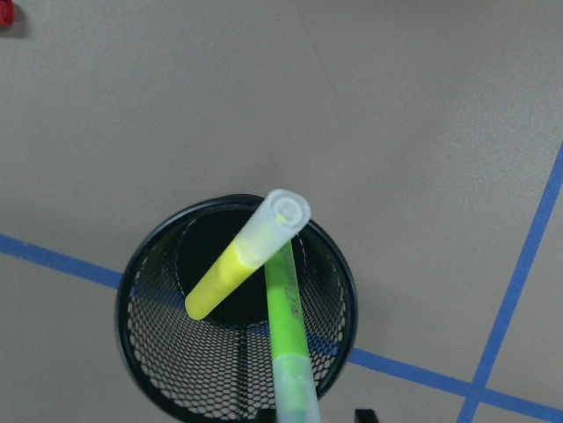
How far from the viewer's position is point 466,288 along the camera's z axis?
0.260 m

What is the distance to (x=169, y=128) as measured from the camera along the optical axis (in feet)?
0.773

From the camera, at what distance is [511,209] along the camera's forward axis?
0.848ft

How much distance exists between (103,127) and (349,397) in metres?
0.223

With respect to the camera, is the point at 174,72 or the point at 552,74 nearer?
the point at 174,72

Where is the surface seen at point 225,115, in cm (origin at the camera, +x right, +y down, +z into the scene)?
(-3.3, -5.6, 23.8)

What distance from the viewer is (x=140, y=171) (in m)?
0.236

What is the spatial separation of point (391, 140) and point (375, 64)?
46 mm

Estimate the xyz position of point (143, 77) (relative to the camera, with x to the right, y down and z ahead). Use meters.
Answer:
(-0.079, -0.076, 0.232)

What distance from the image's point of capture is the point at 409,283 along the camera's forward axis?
257mm

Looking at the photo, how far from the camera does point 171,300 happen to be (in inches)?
8.56

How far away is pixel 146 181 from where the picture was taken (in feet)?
0.778

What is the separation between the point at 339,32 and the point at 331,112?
47 mm

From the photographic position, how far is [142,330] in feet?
0.549

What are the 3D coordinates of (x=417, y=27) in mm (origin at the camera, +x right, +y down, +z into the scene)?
(82, -109, 244)

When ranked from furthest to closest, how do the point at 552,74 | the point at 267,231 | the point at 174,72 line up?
the point at 552,74 → the point at 174,72 → the point at 267,231

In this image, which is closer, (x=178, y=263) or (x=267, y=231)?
(x=267, y=231)

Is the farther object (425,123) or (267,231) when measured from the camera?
(425,123)

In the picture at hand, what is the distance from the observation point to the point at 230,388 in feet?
0.603

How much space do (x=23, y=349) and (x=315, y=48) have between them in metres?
0.248

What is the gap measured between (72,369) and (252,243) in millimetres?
168

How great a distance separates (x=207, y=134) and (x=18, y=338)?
0.164 m

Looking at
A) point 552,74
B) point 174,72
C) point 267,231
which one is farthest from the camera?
point 552,74
